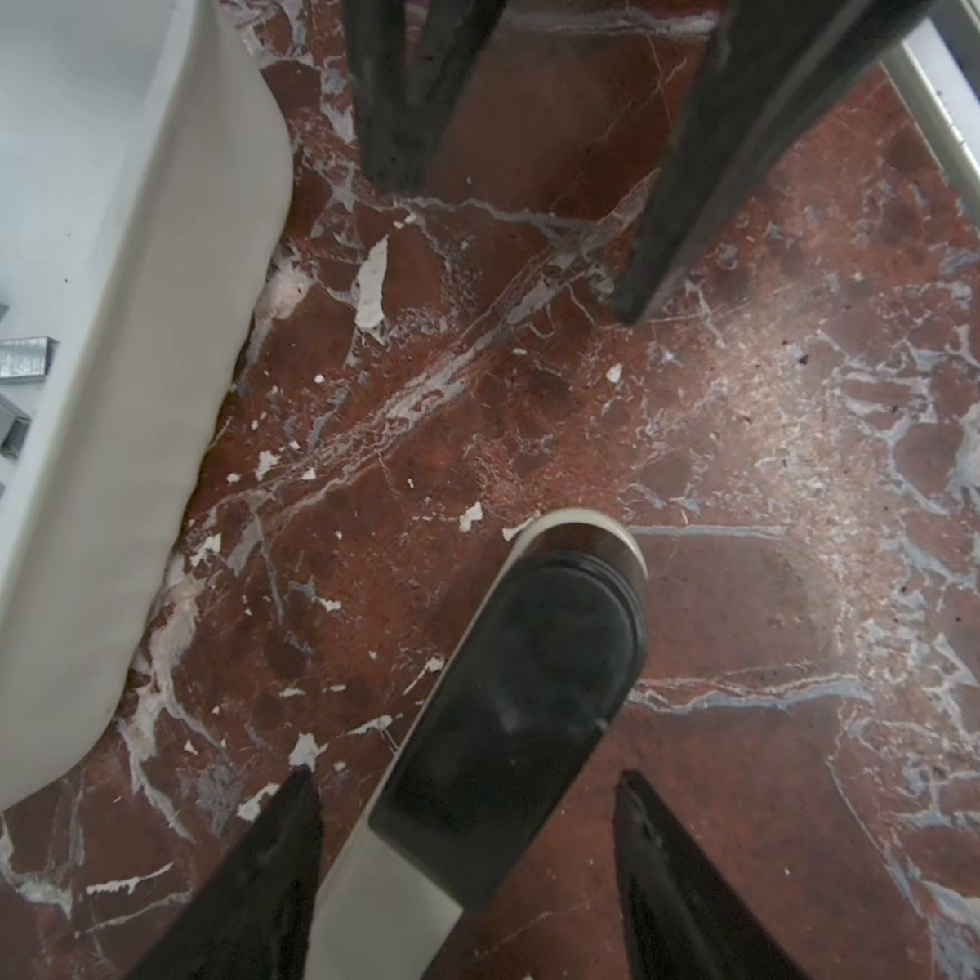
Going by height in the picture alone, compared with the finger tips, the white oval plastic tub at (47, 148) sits higher.
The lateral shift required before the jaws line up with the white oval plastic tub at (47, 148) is 14.5 cm left.
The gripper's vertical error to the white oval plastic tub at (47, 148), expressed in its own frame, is 10.1 cm up.
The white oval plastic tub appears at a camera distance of 19.3 cm.
